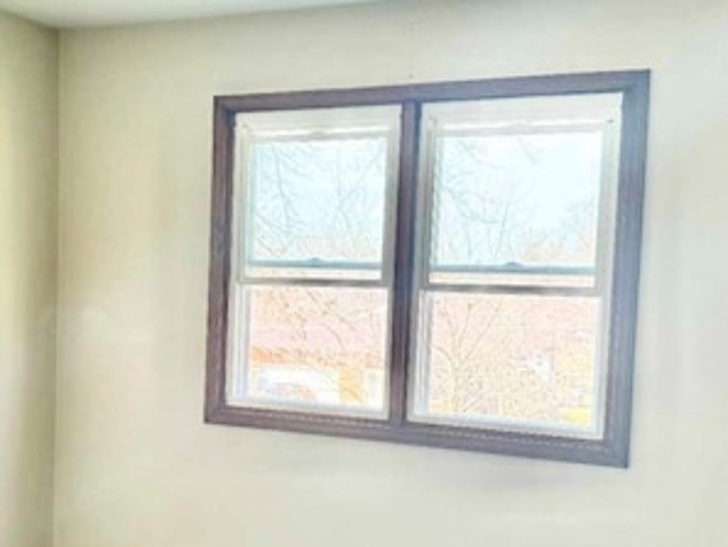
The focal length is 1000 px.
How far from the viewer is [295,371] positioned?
161 inches

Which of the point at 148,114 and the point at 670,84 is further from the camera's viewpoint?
the point at 148,114

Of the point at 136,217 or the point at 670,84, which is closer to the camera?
the point at 670,84

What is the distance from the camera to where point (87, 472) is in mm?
4330

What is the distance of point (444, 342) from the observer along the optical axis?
3.87 metres

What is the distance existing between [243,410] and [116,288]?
0.80m

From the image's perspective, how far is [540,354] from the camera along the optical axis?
12.3 ft

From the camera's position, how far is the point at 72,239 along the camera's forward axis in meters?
4.36

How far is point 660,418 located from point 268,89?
6.30 feet

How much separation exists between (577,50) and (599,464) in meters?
1.43

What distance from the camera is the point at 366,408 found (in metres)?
3.96

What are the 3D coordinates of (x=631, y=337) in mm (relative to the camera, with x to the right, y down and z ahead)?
(887, 224, 3564)

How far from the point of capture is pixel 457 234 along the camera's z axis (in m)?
3.86

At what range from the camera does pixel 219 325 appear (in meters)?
4.13

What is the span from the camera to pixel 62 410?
14.3ft

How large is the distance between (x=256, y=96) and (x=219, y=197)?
1.40ft

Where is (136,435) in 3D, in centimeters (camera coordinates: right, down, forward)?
(-99, 70, 426)

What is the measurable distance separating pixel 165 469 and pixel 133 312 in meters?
0.69

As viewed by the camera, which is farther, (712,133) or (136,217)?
(136,217)

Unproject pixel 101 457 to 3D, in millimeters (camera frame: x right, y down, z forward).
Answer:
(-1163, 816, 4308)

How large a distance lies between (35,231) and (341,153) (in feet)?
4.50
